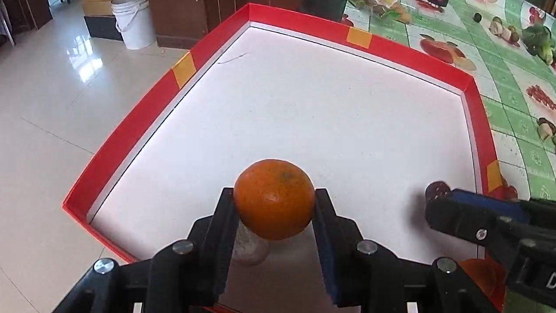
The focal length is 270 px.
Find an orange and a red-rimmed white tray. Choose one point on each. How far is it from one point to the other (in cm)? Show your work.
Orange: at (274, 199), depth: about 9.8 cm
Red-rimmed white tray: at (137, 132), depth: about 16.6 cm
Gap in the image plane: about 9.5 cm
Depth gap = 16.6 - 9.8 = 6.8 cm
Total distance = sqrt(gap in the image plane^2 + depth gap^2) = sqrt(9.5^2 + 6.8^2) = 11.7 cm
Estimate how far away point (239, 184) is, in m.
0.106
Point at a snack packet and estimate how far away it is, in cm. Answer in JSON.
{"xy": [378, 2], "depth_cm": 33.6}
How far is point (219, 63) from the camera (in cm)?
23.9
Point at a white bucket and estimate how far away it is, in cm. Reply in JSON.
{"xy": [134, 17], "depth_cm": 148.3}
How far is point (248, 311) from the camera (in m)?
0.115
